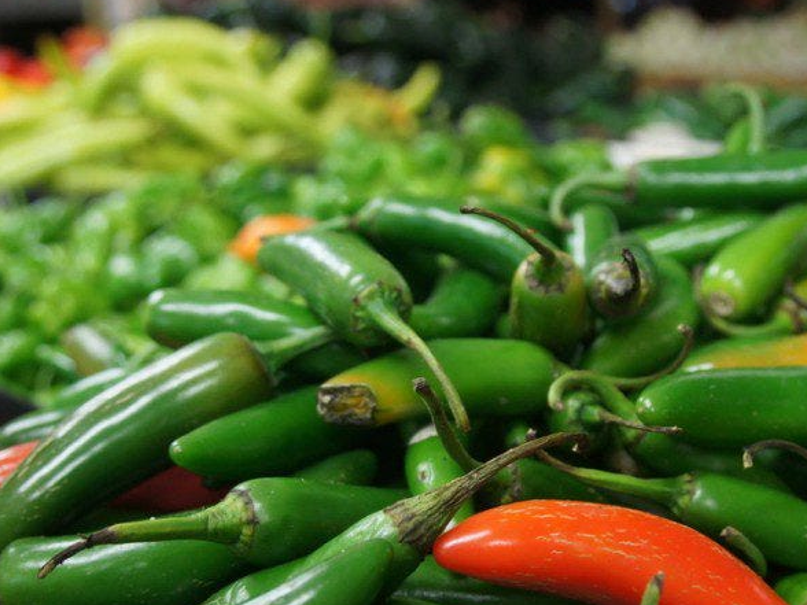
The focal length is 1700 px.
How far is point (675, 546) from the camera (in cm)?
40.5
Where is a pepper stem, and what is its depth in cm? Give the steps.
Pixel: (173, 530)
Endpoints: (39, 568), (253, 512)
Apparent size = sqrt((253 - 39)**2 + (568 - 512)**2) = 221 px
Real size ~ 5.2 cm
Depth = focal length * real size / apparent size = 1700 * 5.2 / 221 = 40.0 cm
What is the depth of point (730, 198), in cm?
56.8
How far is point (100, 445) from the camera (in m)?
0.44
